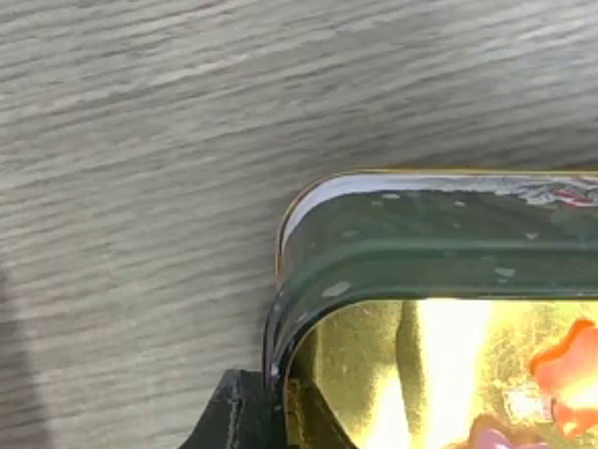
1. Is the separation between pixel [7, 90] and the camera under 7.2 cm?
No.
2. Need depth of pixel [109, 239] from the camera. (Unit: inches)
6.2
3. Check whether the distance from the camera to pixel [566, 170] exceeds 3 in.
Yes.
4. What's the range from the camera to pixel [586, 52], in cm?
14.6
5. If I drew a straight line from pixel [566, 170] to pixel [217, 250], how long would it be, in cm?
6.8
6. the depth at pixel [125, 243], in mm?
157
